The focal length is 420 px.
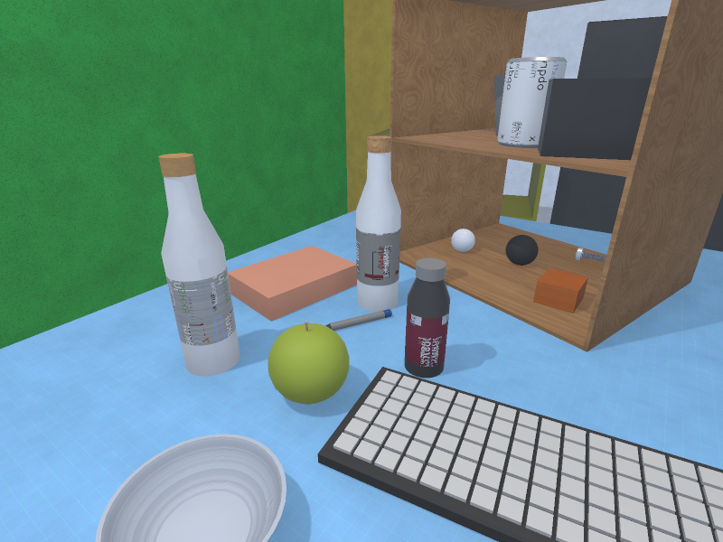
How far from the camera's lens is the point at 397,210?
53.7cm

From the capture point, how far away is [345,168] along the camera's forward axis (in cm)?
123.0

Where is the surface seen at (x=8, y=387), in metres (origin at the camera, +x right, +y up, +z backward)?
(-0.373, -0.124, -0.439)

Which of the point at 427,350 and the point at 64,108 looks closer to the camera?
the point at 427,350

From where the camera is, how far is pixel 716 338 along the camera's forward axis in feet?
1.700

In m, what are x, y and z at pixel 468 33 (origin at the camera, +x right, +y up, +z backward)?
(0.181, 0.400, -0.702)

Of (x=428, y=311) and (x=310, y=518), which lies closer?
(x=310, y=518)

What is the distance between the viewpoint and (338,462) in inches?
13.23

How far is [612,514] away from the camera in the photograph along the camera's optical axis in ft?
0.949

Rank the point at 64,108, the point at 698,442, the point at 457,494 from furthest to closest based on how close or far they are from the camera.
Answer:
the point at 64,108, the point at 698,442, the point at 457,494

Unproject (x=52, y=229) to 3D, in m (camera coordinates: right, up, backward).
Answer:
(-0.484, 0.065, -0.653)

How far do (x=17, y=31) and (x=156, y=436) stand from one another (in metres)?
0.584

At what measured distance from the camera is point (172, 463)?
0.319m

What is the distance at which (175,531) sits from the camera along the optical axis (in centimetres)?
29.3

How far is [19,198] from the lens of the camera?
0.609 m

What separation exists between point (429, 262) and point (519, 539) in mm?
240

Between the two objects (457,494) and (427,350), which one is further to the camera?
(427,350)

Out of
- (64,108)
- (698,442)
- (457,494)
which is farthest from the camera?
(64,108)

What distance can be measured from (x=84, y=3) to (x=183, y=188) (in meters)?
0.466

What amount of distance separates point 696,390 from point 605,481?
8.01 inches

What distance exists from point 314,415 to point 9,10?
2.171 ft

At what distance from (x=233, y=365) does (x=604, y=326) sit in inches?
17.25

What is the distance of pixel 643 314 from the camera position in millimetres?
571
